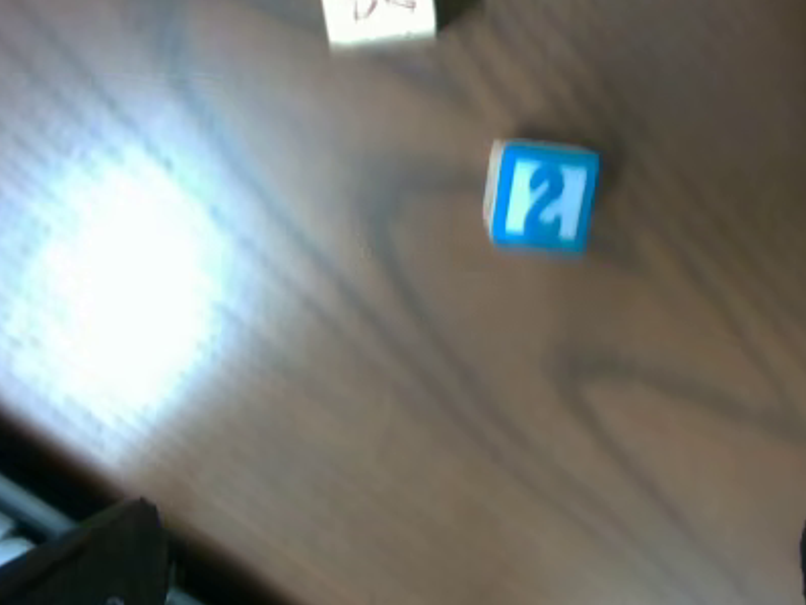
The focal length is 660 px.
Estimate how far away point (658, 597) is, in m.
0.290
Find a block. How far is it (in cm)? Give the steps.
Pixel: (543, 185)
Edges: (488, 190), (591, 202)
Apparent size = √((591 − 488)² + (202 − 190)²) = 104 px
Real size ≈ 3.1 cm
Distance from the camera = focal length × real size / apparent size = 660 × 3.1 / 104 = 19.7 cm
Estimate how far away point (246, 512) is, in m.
0.263
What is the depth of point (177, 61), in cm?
21.0
